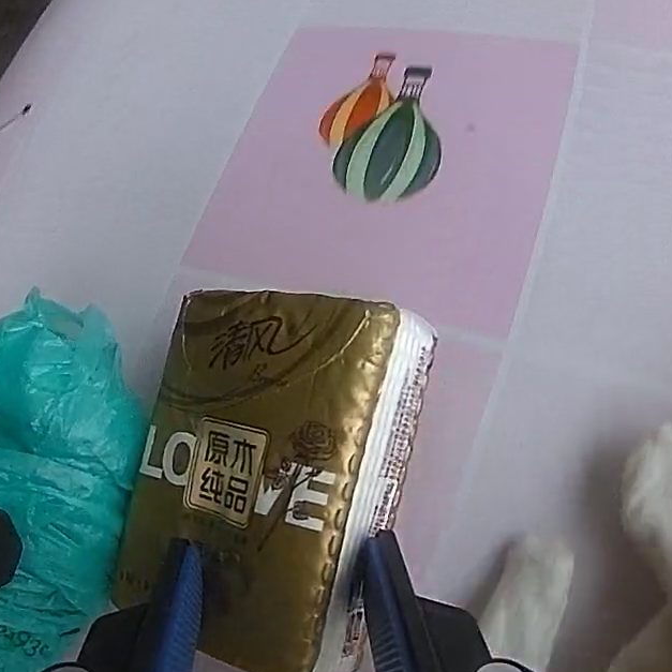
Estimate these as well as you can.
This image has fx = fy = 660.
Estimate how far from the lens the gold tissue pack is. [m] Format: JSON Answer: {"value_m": 0.119}
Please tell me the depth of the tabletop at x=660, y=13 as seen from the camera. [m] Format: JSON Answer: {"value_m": 0.150}
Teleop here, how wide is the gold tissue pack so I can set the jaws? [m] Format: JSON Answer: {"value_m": 0.053}
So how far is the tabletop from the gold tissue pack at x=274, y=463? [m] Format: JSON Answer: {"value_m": 0.176}
